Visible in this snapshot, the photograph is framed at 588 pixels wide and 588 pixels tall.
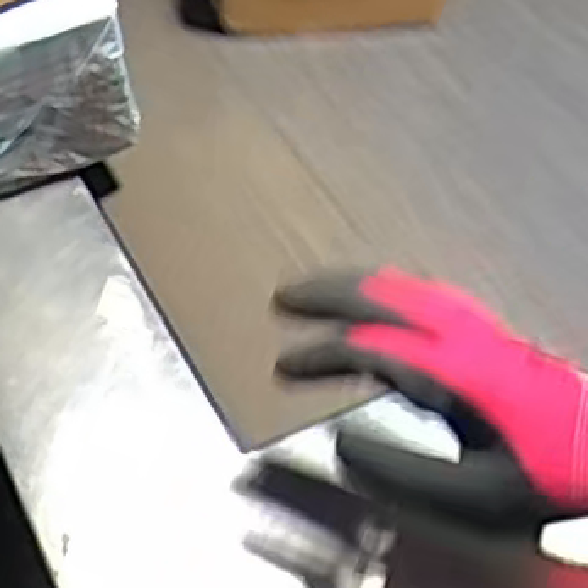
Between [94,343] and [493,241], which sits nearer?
[94,343]

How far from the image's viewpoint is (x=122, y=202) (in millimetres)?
703

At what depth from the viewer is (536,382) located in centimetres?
46.2

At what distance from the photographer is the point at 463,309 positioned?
0.486m

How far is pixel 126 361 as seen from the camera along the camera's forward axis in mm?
595

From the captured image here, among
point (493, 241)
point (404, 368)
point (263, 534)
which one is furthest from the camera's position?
point (493, 241)

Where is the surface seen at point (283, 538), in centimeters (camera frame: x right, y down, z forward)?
(-0.6, 11.4, 54.1)

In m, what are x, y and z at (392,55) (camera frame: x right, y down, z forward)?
(0.071, -0.174, 0.813)

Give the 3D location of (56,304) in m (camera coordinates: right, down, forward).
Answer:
(-0.133, 0.006, 0.617)

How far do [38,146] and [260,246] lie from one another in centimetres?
15.2

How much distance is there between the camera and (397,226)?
701 mm

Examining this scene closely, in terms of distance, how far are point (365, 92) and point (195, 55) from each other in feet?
0.415

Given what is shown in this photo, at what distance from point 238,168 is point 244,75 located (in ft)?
0.324

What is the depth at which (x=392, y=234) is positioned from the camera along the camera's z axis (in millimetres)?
699

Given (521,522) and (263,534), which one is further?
(263,534)

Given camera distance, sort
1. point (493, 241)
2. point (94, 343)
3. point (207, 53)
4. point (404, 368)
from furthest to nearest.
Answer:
1. point (207, 53)
2. point (493, 241)
3. point (94, 343)
4. point (404, 368)

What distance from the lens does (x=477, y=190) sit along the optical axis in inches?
28.67

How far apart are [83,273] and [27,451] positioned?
12.1 cm

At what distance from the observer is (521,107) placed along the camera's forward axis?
769mm

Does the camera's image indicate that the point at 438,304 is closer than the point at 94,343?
Yes

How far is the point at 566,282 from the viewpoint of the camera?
680 millimetres

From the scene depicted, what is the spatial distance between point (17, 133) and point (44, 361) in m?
0.136

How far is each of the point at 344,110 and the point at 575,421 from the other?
1.197 ft
